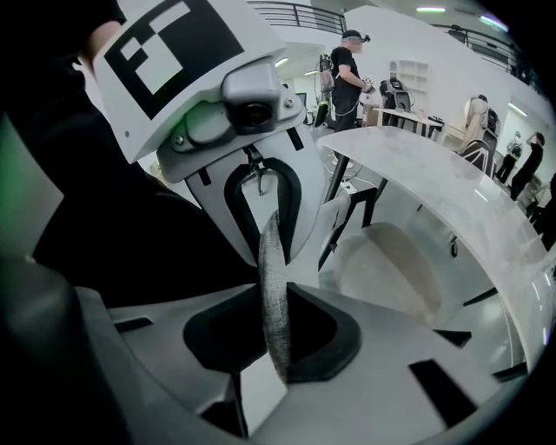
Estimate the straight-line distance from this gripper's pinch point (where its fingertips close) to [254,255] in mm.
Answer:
26

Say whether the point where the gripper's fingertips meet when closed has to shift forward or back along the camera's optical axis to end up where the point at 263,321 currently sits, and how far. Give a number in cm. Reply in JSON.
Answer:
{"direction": "back", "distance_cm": 3.9}

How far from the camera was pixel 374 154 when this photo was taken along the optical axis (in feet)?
1.029

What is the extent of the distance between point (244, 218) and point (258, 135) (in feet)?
0.246

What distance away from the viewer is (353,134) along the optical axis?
1.490 feet

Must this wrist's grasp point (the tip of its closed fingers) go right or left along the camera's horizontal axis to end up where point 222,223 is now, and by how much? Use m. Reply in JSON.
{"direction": "left", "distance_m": 0.042}

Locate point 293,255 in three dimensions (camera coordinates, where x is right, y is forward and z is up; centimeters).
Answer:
(1.5, 12.4, -3.5)

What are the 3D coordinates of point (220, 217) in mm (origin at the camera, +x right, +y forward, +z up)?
(-51, 111, 2)

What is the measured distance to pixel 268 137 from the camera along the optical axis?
0.101 meters

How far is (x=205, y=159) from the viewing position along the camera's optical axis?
98 mm

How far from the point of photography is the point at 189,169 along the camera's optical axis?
98 millimetres

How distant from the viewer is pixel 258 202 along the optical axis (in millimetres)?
1486

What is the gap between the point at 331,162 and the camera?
1.772 m

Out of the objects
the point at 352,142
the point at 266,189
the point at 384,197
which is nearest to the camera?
the point at 352,142

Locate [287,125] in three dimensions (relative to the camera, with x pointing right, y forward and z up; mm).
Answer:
(9, 99, 81)

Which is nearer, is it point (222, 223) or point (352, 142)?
point (222, 223)

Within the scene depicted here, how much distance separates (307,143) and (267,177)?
1.785 meters

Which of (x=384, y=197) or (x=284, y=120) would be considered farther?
(x=384, y=197)

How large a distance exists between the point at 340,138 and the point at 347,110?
4.290 feet

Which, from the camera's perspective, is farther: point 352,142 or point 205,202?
point 352,142

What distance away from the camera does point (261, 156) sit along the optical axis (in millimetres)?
106

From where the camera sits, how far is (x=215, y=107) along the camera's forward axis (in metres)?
0.088

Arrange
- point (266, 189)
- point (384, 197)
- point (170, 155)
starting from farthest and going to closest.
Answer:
point (266, 189), point (384, 197), point (170, 155)

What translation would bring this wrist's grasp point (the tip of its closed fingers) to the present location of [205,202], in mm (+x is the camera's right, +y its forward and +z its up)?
(-56, 0, 68)

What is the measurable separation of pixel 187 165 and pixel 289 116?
98mm

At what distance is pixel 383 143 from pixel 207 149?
22.15 inches

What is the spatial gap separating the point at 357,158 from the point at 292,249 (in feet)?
1.109
